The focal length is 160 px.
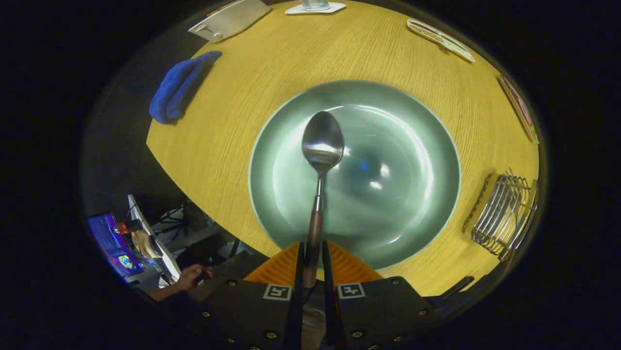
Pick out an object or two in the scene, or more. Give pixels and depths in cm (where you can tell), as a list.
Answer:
- tabletop (272, 67): 14.9 cm
- plate (417, 126): 11.8 cm
- blue cloth (177, 87)
- wire cutlery holder (505, 216)

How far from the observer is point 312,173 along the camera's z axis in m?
0.150

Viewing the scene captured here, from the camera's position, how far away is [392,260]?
127 mm

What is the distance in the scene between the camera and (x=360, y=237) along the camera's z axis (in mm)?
146

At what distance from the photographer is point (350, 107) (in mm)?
134

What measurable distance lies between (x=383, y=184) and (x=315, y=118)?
0.095 meters

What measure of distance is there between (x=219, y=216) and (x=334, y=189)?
168mm

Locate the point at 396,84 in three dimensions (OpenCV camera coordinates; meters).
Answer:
(0.088, -0.120, 0.125)

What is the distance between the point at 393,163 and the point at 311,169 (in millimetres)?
78

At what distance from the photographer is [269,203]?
150 mm

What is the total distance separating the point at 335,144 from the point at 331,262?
11.1 centimetres

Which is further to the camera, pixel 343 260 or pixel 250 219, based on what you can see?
pixel 250 219

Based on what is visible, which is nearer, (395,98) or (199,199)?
(395,98)

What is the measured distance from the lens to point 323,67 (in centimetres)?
13.8

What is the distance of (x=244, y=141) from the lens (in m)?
0.169

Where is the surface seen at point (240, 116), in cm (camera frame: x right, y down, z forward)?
(-9.2, -9.2, 16.6)

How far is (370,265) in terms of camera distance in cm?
13.2
